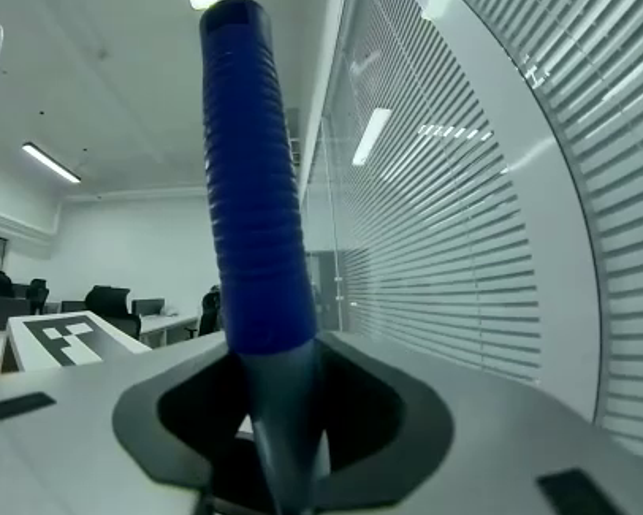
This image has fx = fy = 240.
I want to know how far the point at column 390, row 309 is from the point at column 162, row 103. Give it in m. 3.567 m or so.
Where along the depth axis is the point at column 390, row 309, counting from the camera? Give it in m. Depth: 0.841 m.
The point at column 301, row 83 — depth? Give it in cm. Estimated at 259.4 cm.
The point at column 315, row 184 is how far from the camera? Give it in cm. Depth: 223.7 cm.
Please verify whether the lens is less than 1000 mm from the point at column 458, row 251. Yes.
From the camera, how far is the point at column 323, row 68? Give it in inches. Around 52.1 in.
